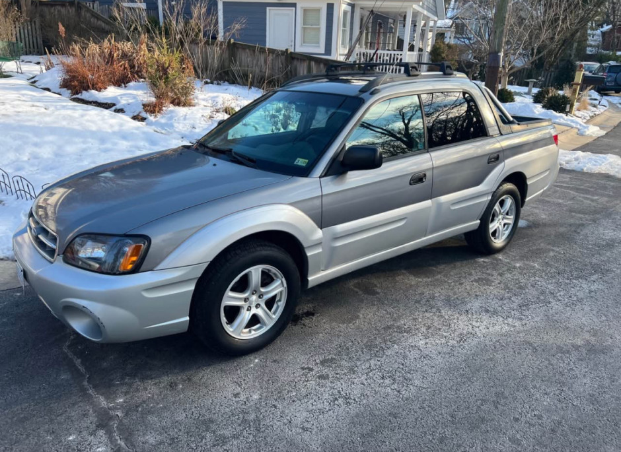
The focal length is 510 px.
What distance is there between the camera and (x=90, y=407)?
288 cm

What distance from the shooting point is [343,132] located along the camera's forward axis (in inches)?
146

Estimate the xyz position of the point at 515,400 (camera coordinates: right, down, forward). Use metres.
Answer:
(1.21, 1.03, 3.03)

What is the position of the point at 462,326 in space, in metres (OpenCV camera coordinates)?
(1.14, 0.75, 3.86)

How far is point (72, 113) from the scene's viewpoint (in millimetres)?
8883

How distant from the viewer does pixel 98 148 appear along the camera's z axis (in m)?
7.67

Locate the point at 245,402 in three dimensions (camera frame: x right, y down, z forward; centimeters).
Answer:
(-38, 102, 297)

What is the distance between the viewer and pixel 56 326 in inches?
145

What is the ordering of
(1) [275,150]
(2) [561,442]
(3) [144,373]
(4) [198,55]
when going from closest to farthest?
(2) [561,442]
(3) [144,373]
(1) [275,150]
(4) [198,55]

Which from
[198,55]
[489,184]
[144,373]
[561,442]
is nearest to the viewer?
[561,442]

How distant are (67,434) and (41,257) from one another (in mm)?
1093

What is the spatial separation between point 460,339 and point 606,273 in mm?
2160

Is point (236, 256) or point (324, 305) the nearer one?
point (236, 256)

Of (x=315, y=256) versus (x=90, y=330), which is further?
(x=315, y=256)

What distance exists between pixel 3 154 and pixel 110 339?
545cm

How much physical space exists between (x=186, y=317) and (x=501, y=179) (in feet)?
10.8

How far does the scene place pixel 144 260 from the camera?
113 inches

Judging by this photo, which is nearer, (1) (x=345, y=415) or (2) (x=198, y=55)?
(1) (x=345, y=415)

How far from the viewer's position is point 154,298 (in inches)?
114

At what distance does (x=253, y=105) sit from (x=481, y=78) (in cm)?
2489

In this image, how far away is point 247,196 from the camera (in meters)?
3.23

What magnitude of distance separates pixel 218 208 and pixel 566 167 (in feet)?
27.3

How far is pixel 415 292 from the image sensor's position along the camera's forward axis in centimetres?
439
